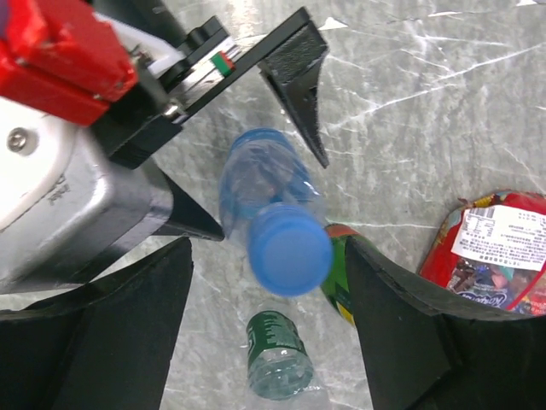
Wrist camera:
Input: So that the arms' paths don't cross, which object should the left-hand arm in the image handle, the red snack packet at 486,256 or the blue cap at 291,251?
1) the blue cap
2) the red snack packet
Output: 1
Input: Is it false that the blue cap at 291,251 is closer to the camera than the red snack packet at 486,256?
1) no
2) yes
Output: 1
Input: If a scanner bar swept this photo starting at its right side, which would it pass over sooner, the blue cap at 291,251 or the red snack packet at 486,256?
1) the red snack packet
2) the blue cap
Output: 1
